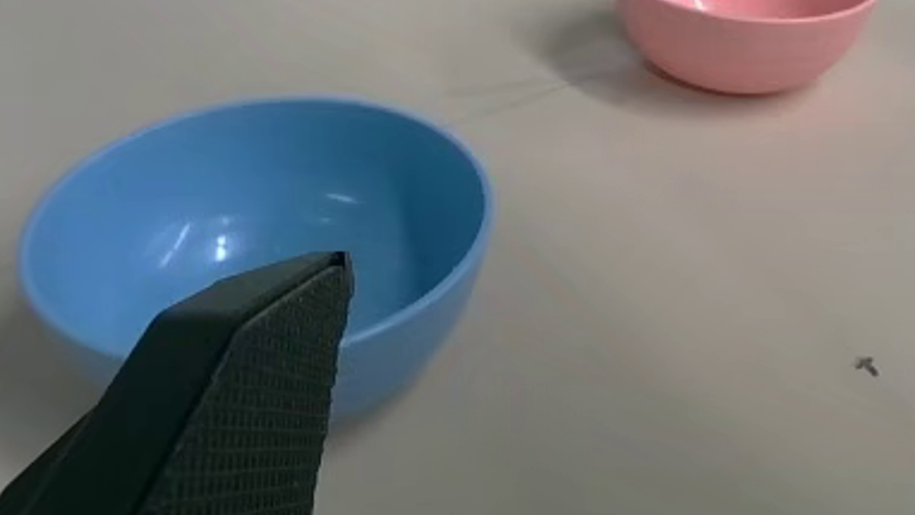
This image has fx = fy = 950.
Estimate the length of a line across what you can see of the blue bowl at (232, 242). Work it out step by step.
Real span ≈ 13.3 cm
Edges: (32, 215), (476, 275)
Apparent span = √((476 - 32)² + (275 - 215)²) = 448 px
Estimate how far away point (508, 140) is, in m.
0.41
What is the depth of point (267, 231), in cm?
32.9
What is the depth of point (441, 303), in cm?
25.5
